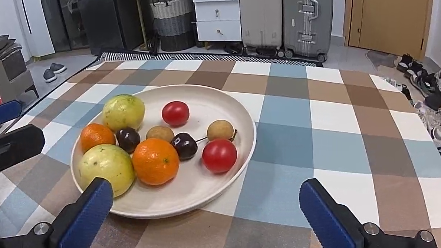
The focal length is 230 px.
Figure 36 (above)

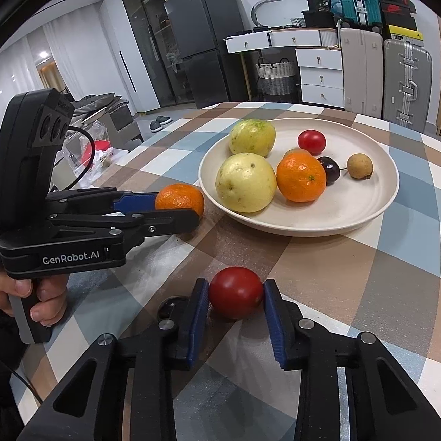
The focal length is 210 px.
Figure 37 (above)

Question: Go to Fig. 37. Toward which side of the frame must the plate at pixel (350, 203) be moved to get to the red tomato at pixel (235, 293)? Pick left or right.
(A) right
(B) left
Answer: B

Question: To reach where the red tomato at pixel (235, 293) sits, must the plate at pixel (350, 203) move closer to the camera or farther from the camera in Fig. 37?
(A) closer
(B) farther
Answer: A

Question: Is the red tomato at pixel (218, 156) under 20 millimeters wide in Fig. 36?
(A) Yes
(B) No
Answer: B

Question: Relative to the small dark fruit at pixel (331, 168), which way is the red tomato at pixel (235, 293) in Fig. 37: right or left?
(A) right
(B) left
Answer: B

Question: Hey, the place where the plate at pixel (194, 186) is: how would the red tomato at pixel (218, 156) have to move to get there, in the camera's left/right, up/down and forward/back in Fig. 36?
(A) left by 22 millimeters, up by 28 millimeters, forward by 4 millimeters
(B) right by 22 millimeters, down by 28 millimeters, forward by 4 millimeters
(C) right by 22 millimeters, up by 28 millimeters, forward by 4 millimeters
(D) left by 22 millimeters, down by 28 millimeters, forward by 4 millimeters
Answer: D

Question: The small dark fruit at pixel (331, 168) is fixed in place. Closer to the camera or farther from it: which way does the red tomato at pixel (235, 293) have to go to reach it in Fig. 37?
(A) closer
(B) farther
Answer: B

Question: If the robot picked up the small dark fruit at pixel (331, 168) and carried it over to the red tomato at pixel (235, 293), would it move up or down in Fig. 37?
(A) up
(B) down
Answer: B

